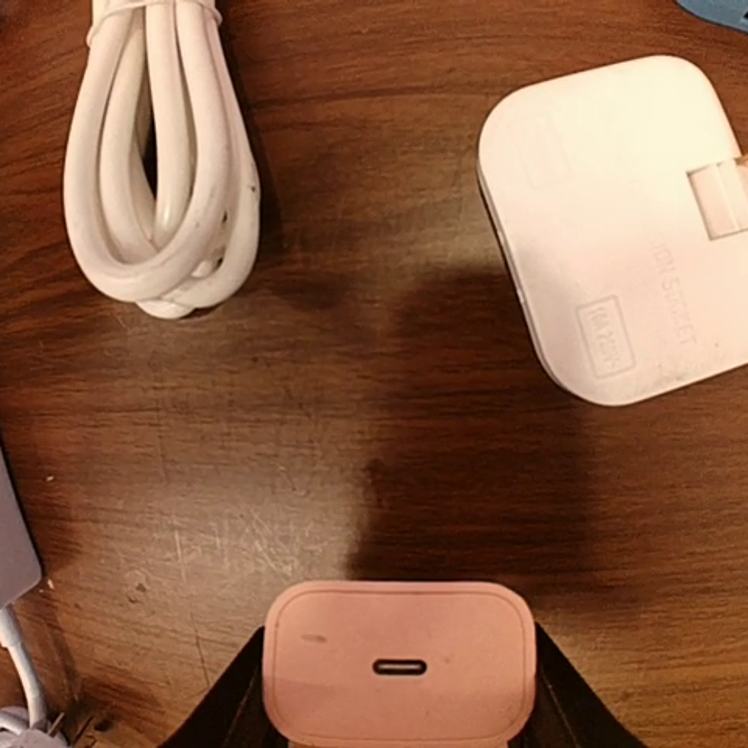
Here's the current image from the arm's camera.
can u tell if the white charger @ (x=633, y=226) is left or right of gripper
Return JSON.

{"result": "right"}

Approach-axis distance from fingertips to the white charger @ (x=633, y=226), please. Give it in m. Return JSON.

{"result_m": 0.030}

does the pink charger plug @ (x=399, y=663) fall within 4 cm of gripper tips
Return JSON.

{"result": true}

